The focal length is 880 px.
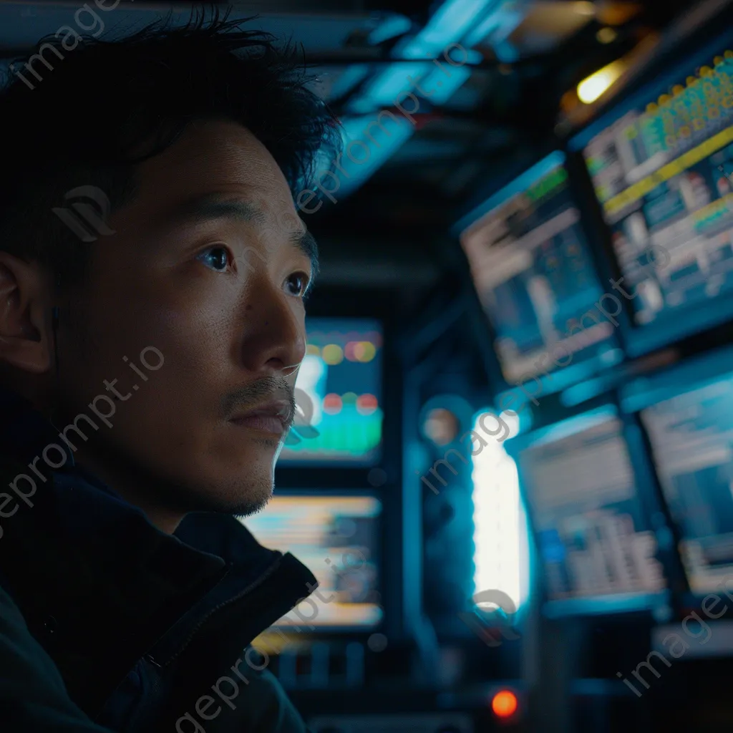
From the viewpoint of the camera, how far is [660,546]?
7.18 ft

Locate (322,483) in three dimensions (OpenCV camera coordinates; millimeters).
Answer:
(-181, 482, 3619)

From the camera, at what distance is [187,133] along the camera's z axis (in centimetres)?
118

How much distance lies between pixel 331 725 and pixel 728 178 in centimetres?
189

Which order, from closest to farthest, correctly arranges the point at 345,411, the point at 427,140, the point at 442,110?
the point at 442,110 < the point at 427,140 < the point at 345,411

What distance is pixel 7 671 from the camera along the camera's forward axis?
0.66 m

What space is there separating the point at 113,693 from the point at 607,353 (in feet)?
5.55

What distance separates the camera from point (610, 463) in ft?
7.94

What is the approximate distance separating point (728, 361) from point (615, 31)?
0.93m

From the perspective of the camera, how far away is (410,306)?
3.90 m

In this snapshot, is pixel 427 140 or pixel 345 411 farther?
pixel 345 411

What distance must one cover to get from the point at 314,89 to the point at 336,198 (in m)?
1.11

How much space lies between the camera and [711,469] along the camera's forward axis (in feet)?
6.65

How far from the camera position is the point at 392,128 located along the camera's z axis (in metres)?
2.71

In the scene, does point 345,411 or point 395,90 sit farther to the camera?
point 345,411

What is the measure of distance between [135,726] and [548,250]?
6.03 ft

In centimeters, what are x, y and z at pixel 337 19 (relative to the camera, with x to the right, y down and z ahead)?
(-6, -78, 197)

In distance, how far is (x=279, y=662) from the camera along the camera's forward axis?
3389mm

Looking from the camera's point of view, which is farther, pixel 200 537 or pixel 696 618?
pixel 696 618

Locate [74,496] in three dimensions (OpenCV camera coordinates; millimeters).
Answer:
(-302, 134, 909)

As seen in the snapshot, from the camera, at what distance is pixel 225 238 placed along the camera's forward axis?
1087mm

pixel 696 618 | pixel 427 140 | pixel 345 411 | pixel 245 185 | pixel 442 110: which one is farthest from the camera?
pixel 345 411

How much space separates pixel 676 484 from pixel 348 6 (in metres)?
1.37
